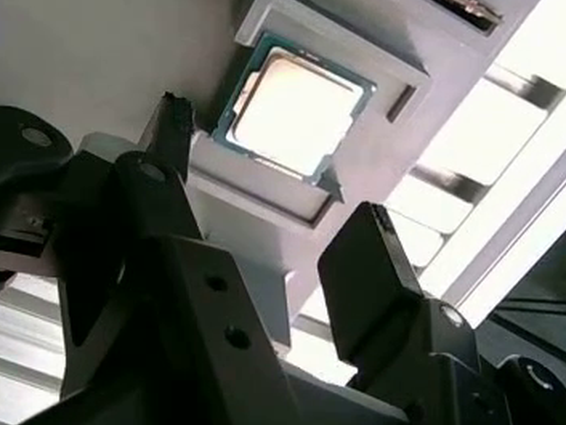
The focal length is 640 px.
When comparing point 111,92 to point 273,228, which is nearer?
point 111,92

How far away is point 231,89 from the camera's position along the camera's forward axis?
198 millimetres

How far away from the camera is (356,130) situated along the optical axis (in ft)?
0.680

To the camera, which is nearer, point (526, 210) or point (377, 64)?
point (377, 64)

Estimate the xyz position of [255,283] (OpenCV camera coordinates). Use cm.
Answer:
(-1.0, 2.5, 22.1)

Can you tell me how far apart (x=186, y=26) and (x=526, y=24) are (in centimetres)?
10.4

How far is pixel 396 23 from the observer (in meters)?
0.190

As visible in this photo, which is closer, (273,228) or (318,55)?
(318,55)

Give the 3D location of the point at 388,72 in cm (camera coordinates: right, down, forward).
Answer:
(3.0, -4.1, 18.9)

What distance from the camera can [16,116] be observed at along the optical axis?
4.16 inches

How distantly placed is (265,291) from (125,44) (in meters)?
0.094

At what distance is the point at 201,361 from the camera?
73 mm

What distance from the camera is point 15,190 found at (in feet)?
0.319

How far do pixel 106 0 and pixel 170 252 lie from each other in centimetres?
12.0

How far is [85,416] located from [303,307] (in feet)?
0.620

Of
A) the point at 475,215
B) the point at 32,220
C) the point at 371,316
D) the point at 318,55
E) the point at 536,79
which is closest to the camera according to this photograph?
the point at 32,220

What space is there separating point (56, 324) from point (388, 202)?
141 millimetres

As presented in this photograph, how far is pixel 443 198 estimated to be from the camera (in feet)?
0.765

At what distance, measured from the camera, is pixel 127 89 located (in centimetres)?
19.6

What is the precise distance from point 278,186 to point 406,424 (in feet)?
0.406

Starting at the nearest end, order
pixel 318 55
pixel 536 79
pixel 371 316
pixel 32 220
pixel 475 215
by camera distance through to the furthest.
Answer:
pixel 32 220
pixel 371 316
pixel 318 55
pixel 536 79
pixel 475 215

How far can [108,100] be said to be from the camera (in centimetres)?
19.7

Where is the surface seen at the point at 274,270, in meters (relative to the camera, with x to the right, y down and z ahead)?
(-0.003, 0.021, 0.235)
